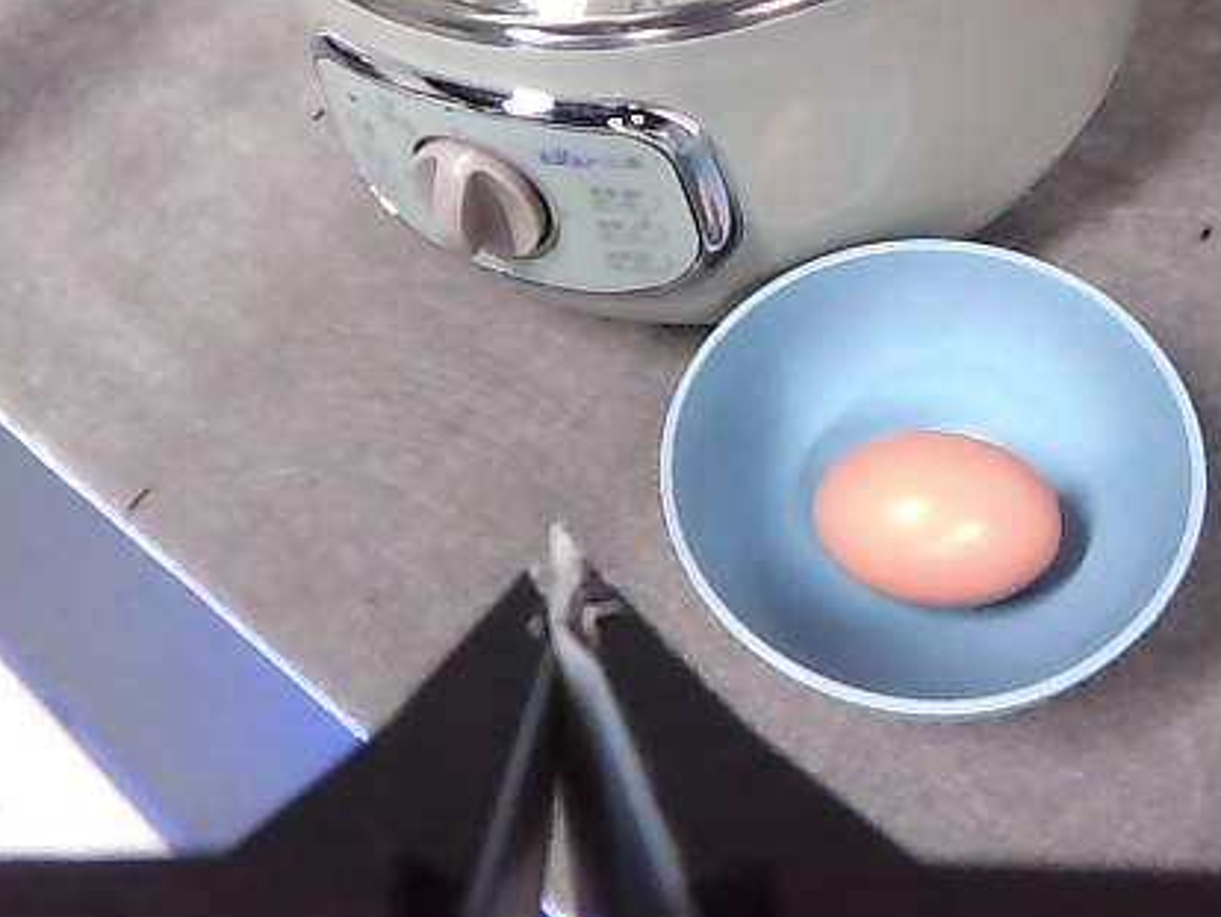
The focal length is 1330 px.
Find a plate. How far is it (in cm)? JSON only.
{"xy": [732, 493], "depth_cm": 34.2}
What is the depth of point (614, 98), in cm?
30.3
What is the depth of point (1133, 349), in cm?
31.2
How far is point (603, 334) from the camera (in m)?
0.412
